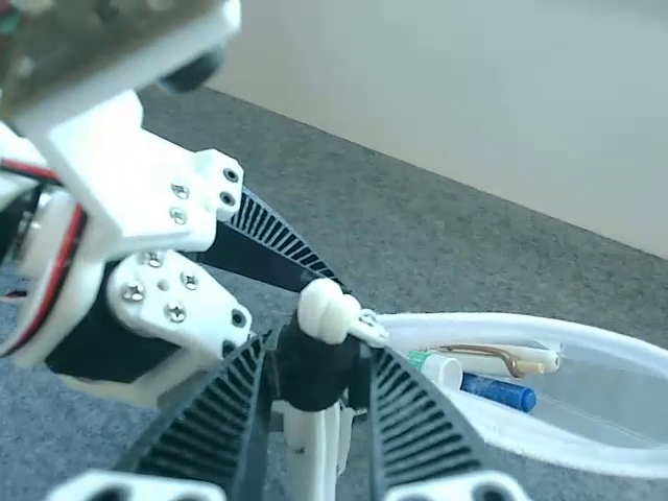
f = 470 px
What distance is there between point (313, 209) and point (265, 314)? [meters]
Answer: I'd say 0.151 m.
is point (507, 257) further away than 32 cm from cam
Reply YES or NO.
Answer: YES
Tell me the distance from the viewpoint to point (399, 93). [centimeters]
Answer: 54.4 cm.
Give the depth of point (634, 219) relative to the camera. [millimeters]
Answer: Depth: 481 mm.
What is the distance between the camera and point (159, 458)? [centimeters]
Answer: Looks like 7.6 cm.
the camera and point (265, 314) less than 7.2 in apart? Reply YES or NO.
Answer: NO
